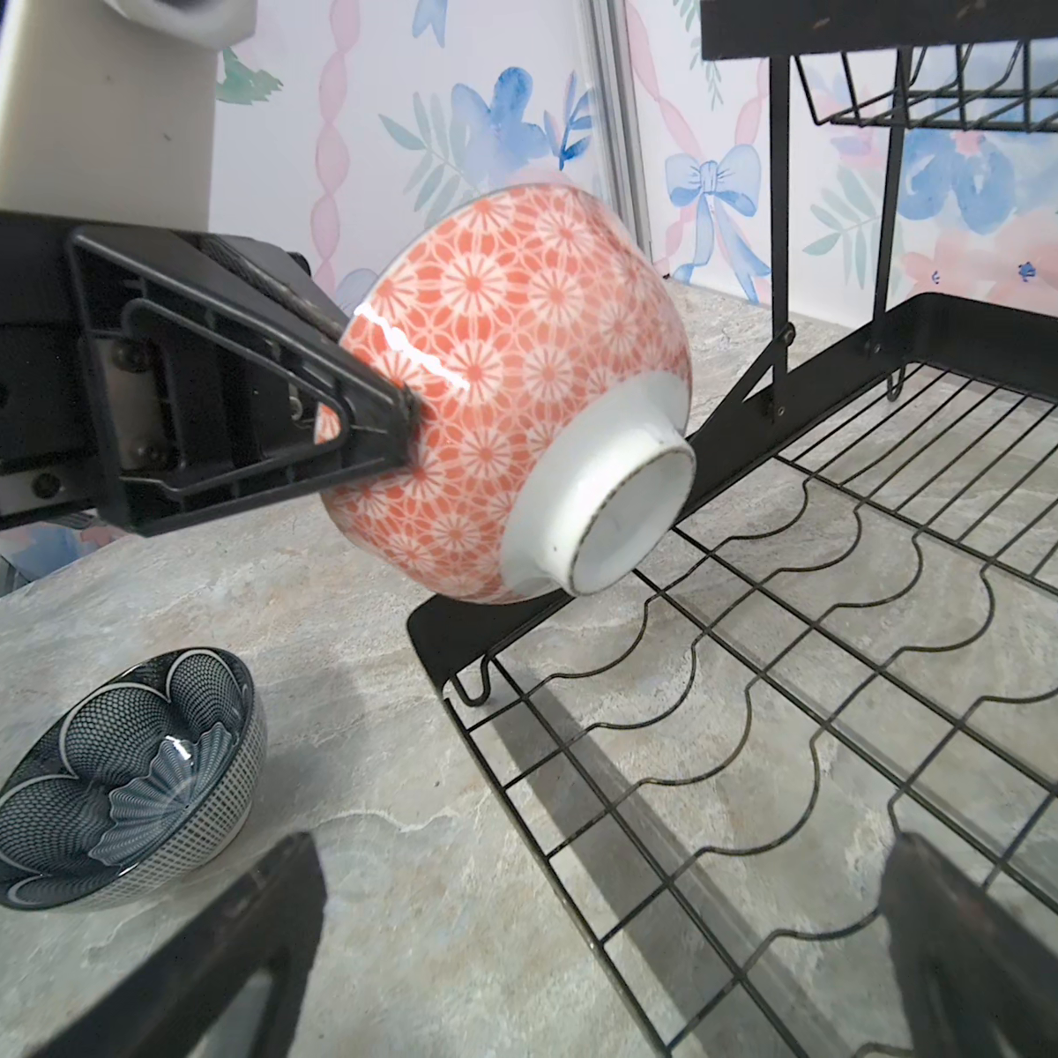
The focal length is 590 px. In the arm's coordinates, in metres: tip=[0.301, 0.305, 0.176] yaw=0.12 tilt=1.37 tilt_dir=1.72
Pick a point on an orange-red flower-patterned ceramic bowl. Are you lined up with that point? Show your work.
Orange-red flower-patterned ceramic bowl: pixel (525, 366)
Where the gripper would land, going straight down: below the image
Gap right in the image ≈ -0.012 m
Gap up in the image ≈ 0.079 m
Image right, in the arm's axes = (cos(yaw), sin(yaw)) = (cos(0.12), sin(0.12)) = (0.993, 0.120)
Image up, in the arm's axes = (-sin(yaw), cos(yaw)) = (-0.120, 0.993)
Move = gap right × image right + gap up × image up = -0.012 × (0.993, 0.120) + 0.079 × (-0.120, 0.993) = (-0.021, 0.077) m
Target = tip + move = (0.301, 0.305) + (-0.021, 0.077) = (0.280, 0.382) m
Length of the move = √((-0.021)² + 0.077²) = 0.080 m
Lined up (within 0.02 m)? 0.080 ≥ 0.02, so no
